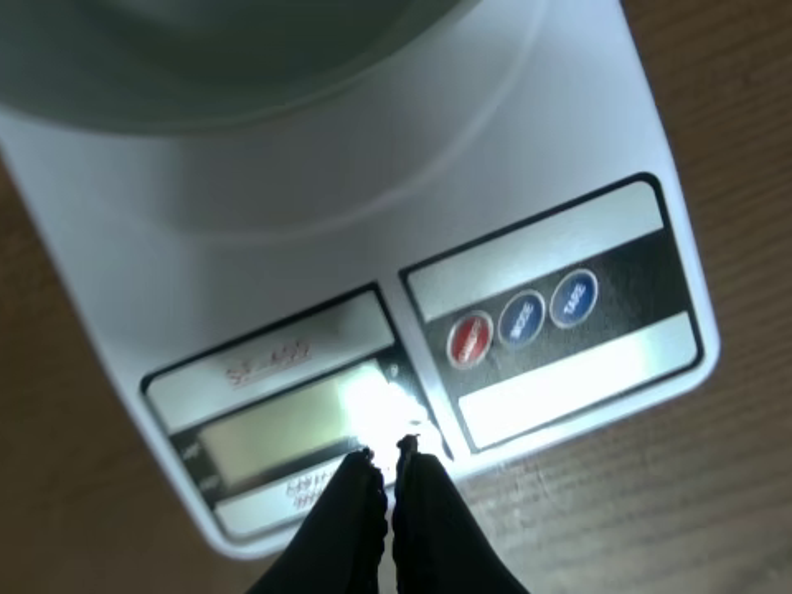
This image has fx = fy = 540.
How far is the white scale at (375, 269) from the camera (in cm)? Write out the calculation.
Actual size ≈ 15.0 cm
Edges: (89, 334), (664, 134)
Apparent size = sqrt((664 - 89)^2 + (334 - 134)^2) = 609 px
Distance = focal length * actual size / apparent size = 540 * 15.0 / 609 = 13.3 cm
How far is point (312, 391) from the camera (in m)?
0.139
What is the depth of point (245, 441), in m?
0.141
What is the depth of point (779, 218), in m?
0.153
